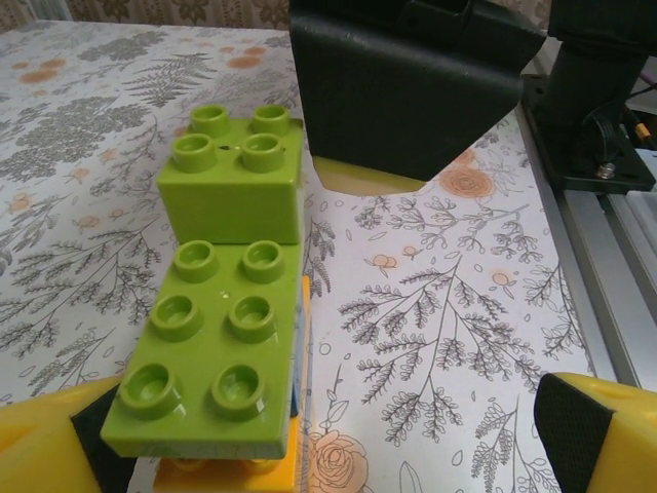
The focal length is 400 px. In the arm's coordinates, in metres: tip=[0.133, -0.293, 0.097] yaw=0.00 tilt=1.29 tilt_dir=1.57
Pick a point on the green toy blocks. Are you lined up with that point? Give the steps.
Green toy blocks: pixel (221, 350)
Where the gripper would land if lowered vertically: below the picture
Offset right in the picture ≈ -0.023 m
Offset up in the picture ≈ -0.003 m
Picture right, in the arm's axes = (cos(yaw), sin(yaw)) = (cos(0.00), sin(0.00)) = (1.000, 0.000)
Picture up, in the arm's axes = (-sin(yaw), cos(yaw)) = (0.000, 1.000)
Move = offset right · picture right + offset up · picture up = -0.023 · (1.000, 0.000) + (-0.003) · (0.000, 1.000) = (-0.023, -0.003) m
New position = tip + move = (0.133, -0.293) + (-0.023, -0.003) = (0.110, -0.296) m
Length of the move = √((-0.023)² + (-0.003)²) = 0.023 m
Lined up (within 0.02 m)? 0.023 ≥ 0.02, so no
